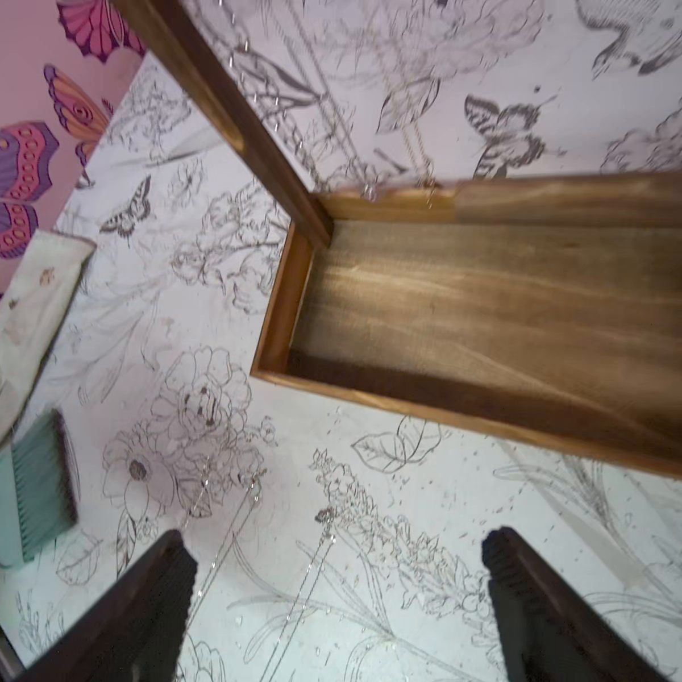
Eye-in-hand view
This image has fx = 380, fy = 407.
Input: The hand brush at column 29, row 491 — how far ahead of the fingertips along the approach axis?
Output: 214 millimeters
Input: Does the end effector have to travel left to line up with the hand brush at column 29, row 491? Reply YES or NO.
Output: YES
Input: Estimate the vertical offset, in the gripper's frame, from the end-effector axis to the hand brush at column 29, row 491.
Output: 216 millimeters down
